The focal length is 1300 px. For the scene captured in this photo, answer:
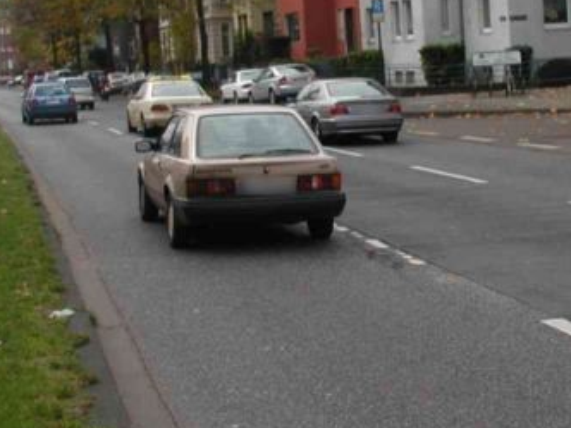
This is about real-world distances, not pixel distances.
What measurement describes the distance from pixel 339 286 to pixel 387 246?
2036 millimetres

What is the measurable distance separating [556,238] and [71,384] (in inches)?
229

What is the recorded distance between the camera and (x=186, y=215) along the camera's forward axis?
12385 millimetres

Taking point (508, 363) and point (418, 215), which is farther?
point (418, 215)

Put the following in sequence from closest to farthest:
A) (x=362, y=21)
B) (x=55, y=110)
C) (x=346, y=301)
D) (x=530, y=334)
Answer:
(x=530, y=334), (x=346, y=301), (x=55, y=110), (x=362, y=21)

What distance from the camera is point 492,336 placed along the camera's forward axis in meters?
7.92

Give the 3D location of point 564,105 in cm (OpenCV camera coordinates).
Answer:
(708, -273, 3252)

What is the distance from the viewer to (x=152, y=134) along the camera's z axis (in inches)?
1289

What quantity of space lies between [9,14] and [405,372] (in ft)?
244

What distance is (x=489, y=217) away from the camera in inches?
533

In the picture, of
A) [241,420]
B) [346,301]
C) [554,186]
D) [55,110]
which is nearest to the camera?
[241,420]

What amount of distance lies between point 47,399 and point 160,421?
63 cm

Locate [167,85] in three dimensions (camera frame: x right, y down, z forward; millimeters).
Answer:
(-3119, -3440, 34999)

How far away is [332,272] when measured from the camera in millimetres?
10924

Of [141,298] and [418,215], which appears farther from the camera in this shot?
[418,215]

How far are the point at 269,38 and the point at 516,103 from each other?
35.9 m

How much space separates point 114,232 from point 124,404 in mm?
7650

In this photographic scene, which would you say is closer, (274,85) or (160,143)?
(160,143)

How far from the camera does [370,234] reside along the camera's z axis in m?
13.1

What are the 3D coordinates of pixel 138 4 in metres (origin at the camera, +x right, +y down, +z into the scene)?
(-7.29, -10.44, 65.22)

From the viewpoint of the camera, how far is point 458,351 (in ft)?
24.9

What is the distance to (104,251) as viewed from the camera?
1298cm

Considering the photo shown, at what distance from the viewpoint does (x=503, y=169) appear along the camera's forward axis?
1855 cm
